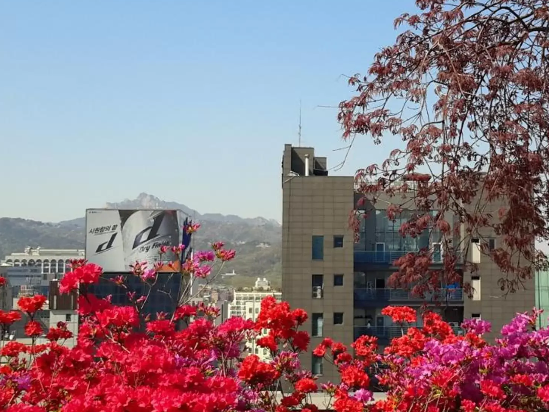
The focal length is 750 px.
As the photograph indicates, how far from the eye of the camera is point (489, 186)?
3936mm

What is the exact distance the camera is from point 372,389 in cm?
404

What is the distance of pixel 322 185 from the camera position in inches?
1267

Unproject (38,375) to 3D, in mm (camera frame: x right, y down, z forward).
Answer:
(-1115, 807, 3649)

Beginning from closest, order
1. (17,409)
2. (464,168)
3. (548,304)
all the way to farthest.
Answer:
(17,409) < (464,168) < (548,304)

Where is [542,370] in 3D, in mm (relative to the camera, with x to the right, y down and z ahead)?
(1309, 805, 3554)

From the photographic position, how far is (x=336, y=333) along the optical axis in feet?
102

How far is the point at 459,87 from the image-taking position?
3.67m

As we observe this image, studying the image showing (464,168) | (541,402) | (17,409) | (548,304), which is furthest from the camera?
(548,304)

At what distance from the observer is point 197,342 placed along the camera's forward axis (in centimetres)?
374

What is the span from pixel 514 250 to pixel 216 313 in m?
1.82

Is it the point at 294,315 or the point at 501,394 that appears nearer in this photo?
the point at 501,394

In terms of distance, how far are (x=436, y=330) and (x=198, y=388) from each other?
1.49 metres

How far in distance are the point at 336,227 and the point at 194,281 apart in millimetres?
27607

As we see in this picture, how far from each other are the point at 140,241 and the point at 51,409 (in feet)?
200

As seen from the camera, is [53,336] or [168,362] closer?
[168,362]

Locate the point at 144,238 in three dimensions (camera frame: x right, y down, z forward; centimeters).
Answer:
(-1067, 276, 6350)

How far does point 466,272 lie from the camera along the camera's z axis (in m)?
4.47

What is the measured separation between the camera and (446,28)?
4073 millimetres

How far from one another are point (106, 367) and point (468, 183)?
6.79 feet

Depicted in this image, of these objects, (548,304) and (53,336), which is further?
(548,304)

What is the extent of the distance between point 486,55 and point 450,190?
0.76 meters

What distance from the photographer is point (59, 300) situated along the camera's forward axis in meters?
6.16
